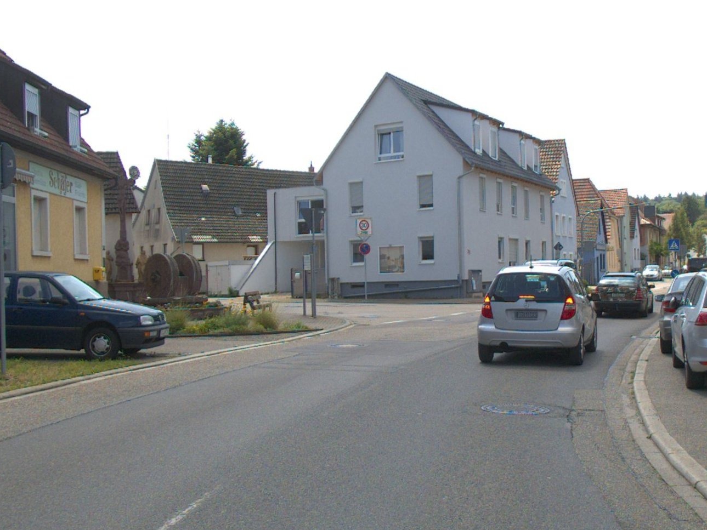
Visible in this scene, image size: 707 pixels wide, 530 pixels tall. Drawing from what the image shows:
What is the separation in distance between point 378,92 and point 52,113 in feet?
69.1

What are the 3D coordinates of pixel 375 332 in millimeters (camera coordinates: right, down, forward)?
(551, 1576, 21475)

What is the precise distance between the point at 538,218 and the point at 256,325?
124ft

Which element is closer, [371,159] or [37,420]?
[37,420]

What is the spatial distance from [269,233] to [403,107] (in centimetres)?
1614

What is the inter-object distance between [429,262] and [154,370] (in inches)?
1281

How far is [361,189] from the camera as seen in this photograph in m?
48.1

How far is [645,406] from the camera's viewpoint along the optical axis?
988cm

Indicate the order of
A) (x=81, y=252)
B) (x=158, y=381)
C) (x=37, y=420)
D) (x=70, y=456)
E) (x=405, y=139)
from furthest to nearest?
(x=405, y=139) → (x=81, y=252) → (x=158, y=381) → (x=37, y=420) → (x=70, y=456)

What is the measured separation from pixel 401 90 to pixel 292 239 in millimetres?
15164

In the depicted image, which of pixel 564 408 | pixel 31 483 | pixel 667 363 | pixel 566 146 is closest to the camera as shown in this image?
pixel 31 483

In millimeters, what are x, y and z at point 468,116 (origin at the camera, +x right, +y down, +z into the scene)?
(6039, -7463, 46454)

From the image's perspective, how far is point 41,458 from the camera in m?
7.40

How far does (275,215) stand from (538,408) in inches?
1944

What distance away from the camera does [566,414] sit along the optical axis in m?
9.67

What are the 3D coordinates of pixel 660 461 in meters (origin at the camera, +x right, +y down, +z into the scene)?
(2.57, 1.57, 7.25)

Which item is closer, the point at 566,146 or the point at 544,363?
the point at 544,363

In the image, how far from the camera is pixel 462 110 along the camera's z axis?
46.5 m

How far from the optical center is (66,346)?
49.2ft

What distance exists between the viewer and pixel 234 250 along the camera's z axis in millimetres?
66523

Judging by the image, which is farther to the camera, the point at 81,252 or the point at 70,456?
the point at 81,252

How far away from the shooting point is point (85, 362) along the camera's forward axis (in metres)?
14.6

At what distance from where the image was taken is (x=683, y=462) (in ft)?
23.1
